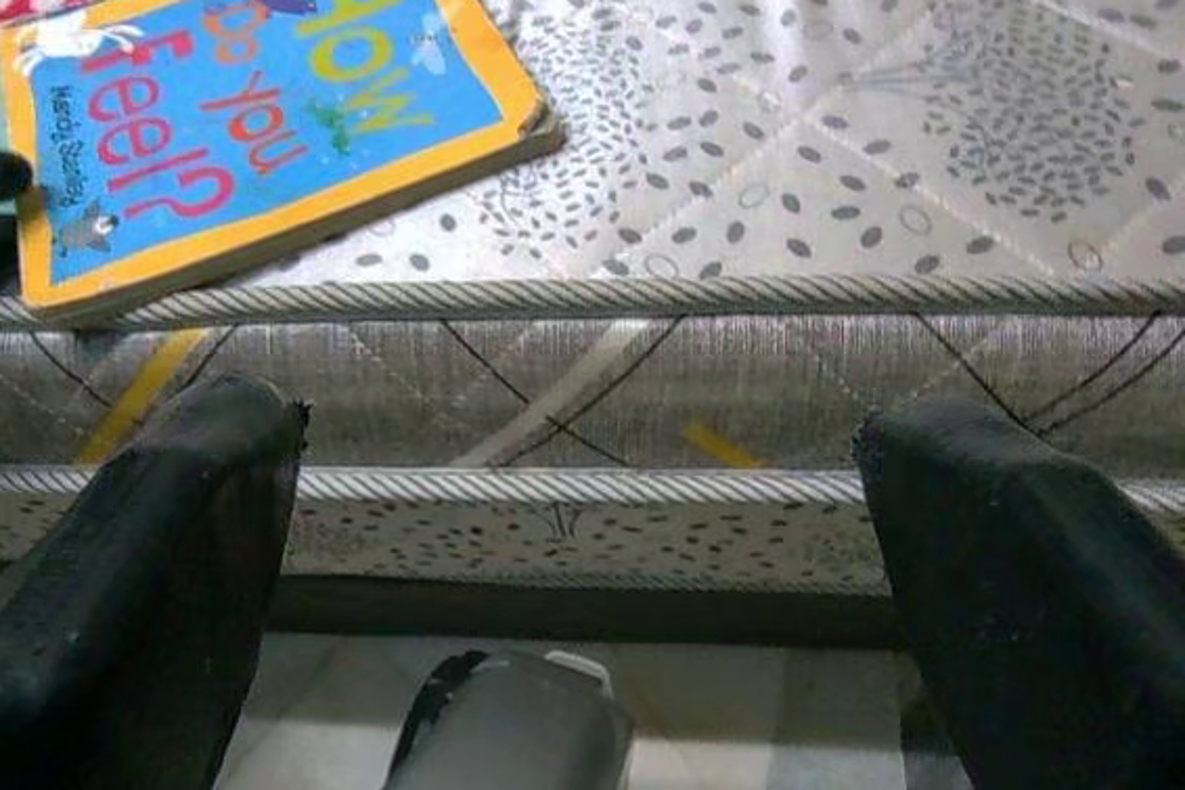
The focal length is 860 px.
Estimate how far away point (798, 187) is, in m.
0.271
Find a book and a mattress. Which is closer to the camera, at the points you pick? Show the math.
Book: at (218, 116), depth ≈ 31.2 cm
Mattress: at (865, 172), depth ≈ 27.1 cm
Comparison: 27.1 < 31.2
Closer: mattress
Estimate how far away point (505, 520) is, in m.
0.313
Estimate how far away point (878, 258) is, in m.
0.256
